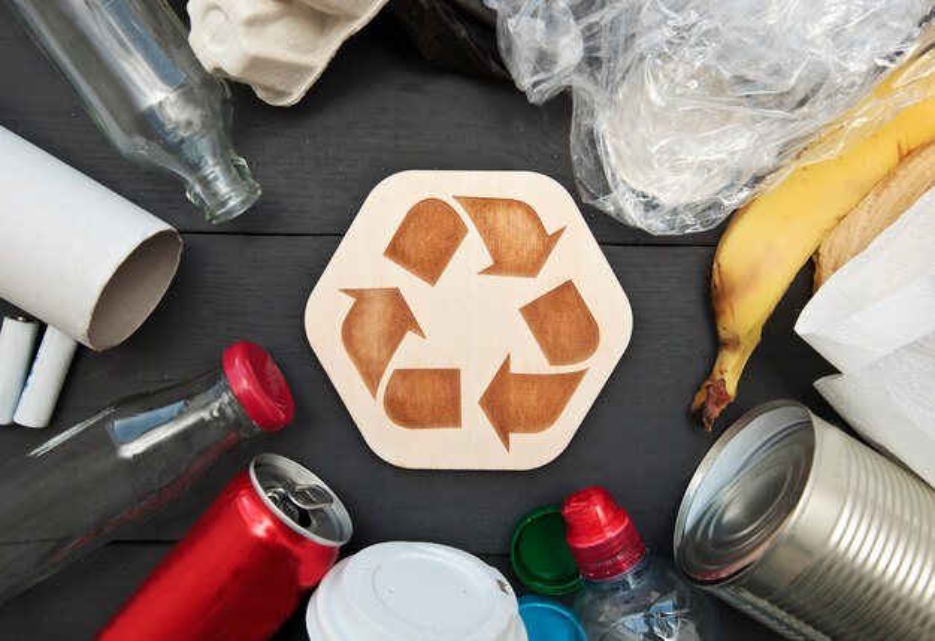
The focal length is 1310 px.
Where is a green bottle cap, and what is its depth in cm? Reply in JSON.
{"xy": [544, 553], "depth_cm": 55.3}
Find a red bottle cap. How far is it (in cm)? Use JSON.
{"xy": [601, 534], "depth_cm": 50.5}
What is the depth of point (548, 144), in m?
0.55
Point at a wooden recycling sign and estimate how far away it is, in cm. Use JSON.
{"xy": [469, 319], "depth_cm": 54.6}
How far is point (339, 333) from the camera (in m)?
0.55
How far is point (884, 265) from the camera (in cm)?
49.9
